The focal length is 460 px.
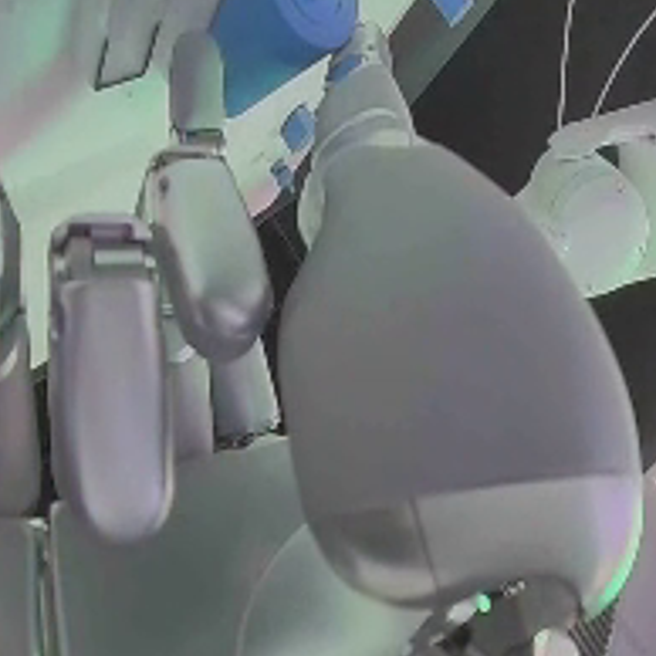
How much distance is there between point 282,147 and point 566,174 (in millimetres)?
215

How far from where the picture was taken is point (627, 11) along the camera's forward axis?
51.3cm

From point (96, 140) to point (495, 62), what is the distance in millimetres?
667

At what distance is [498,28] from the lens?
2.017ft

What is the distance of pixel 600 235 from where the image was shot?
0.983 ft

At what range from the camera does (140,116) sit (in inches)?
6.32

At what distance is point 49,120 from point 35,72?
22 millimetres

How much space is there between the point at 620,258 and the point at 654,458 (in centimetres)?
97.6

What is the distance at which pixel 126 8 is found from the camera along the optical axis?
0.095 meters

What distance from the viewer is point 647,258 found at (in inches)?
12.05

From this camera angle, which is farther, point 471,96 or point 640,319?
point 640,319

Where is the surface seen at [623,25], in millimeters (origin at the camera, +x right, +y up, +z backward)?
(447, 320, -525)

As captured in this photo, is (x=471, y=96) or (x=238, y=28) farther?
(x=471, y=96)

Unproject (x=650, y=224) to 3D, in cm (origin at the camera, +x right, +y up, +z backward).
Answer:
(24.4, 4.7, -29.5)

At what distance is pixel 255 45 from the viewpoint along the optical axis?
0.108 metres

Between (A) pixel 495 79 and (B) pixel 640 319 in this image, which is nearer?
(A) pixel 495 79

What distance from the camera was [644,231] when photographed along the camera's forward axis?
29.3 cm

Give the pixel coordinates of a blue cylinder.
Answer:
(285, 5)
